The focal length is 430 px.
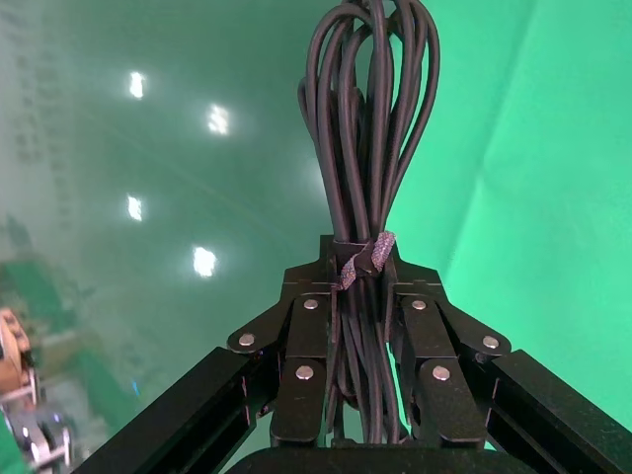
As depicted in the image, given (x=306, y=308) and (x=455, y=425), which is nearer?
(x=455, y=425)

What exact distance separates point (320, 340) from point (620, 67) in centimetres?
28.4

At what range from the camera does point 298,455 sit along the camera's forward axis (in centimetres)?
6.8

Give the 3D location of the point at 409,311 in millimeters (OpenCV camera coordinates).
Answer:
(26, 21, 117)

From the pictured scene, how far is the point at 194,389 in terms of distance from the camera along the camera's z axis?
0.299ft

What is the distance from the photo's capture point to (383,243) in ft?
0.473

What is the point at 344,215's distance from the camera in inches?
5.89

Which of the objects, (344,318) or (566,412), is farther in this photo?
(344,318)

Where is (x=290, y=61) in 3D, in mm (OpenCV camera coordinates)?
(-22, -158, 389)

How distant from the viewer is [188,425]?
83 millimetres

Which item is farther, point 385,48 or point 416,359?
point 385,48

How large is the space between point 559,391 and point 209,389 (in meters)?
0.074

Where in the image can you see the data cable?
[364,127]

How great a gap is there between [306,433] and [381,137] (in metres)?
0.097

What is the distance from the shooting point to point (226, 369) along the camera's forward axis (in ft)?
0.320

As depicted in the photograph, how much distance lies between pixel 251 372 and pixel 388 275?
0.187ft

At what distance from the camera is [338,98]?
142 millimetres

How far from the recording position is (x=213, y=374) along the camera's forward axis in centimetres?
9.6
